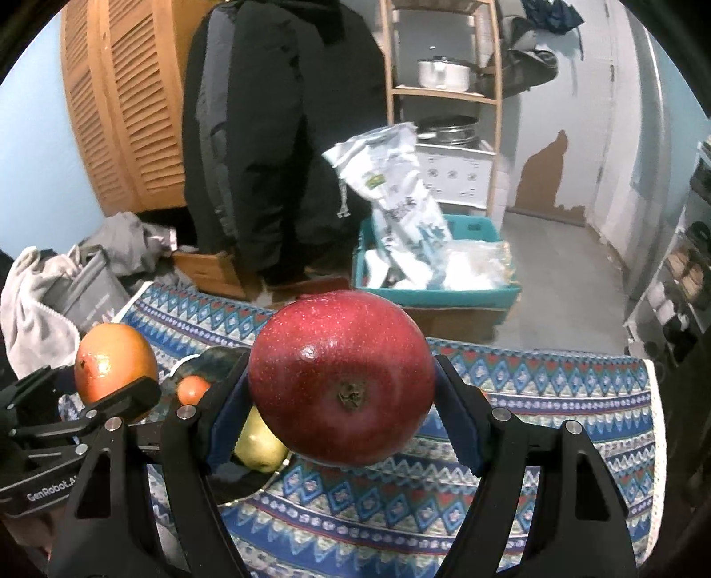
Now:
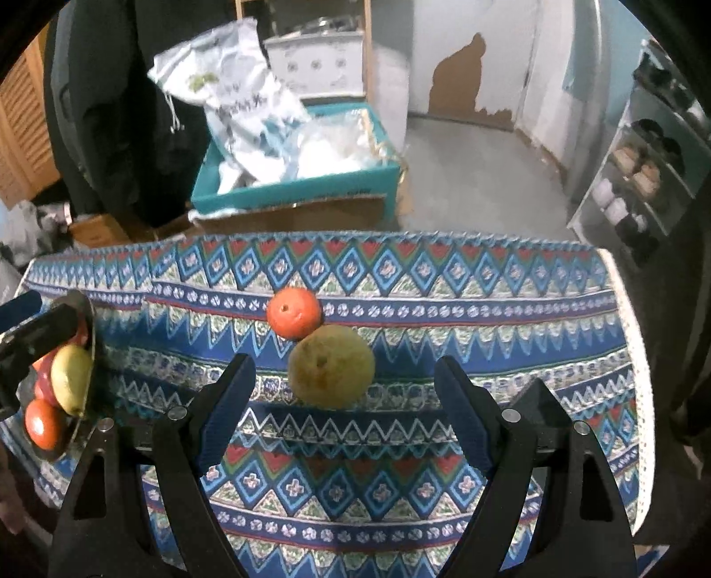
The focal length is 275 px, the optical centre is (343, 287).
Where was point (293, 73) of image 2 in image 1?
[432, 177]
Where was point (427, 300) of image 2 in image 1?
[541, 398]
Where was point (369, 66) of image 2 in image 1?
[493, 182]
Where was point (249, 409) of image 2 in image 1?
[432, 465]
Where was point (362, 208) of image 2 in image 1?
[486, 316]
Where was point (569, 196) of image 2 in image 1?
[628, 294]
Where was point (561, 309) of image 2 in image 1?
[615, 404]
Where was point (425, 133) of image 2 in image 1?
[512, 228]
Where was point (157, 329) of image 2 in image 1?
hidden
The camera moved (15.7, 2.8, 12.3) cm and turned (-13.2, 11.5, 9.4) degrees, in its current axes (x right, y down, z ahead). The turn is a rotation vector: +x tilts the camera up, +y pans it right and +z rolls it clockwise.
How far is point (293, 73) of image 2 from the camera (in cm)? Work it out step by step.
Match in image 1: (432, 177)
Lens distortion: too large to triangulate
Estimated depth ≈ 47.2 cm
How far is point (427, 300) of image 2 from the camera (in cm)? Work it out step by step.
Match in image 1: (541, 398)
Lens distortion: too large to triangulate
Estimated depth ≈ 25.5 cm
